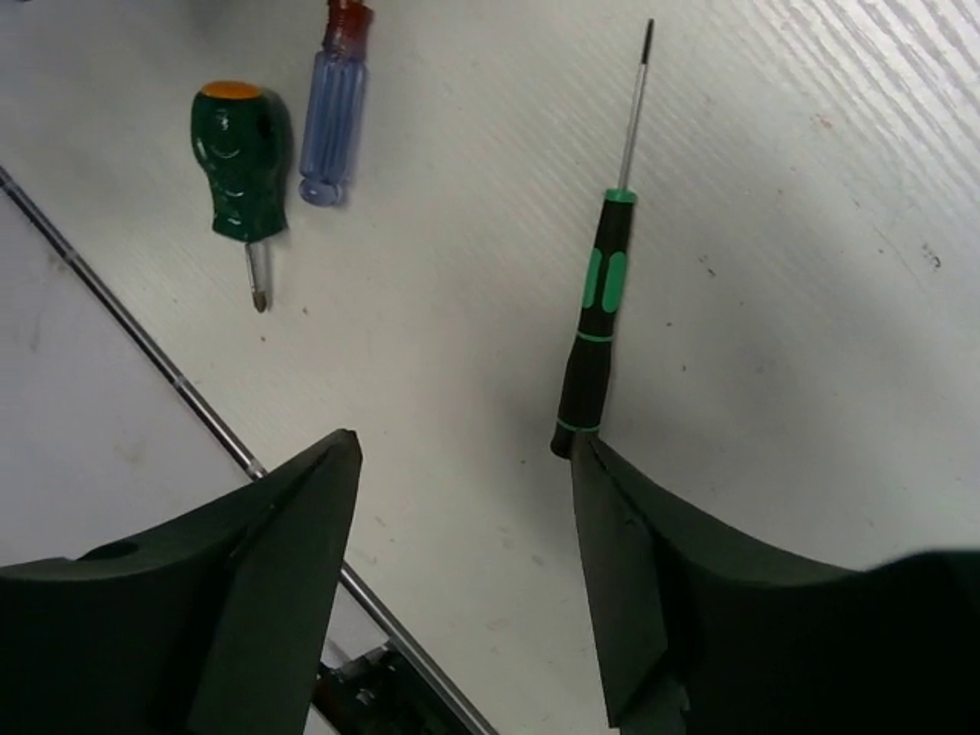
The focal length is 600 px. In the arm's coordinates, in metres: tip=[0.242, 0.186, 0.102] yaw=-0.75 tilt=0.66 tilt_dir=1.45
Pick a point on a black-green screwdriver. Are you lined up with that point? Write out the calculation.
Black-green screwdriver: at (590, 360)
Spot straight below the gripper: (567, 349)
Offset right in the picture: about 0.009 m
Offset up in the picture: about -0.002 m
Picture right, in the arm's axes = (cos(yaw), sin(yaw)) = (cos(-0.75), sin(-0.75)) = (0.732, -0.682)
Picture up, in the arm's axes = (-sin(yaw), cos(yaw)) = (0.682, 0.732)
Move = offset right * picture right + offset up * picture up = 0.009 * (0.732, -0.682) + (-0.002) * (0.682, 0.732) = (0.005, -0.008) m
Goal = tip + move = (0.242, 0.186) + (0.005, -0.008) = (0.247, 0.178) m
Length of the move = sqrt(0.005^2 + (-0.008)^2) = 0.009 m
Lined up (within 0.02 m)? 0.009 < 0.02, so yes
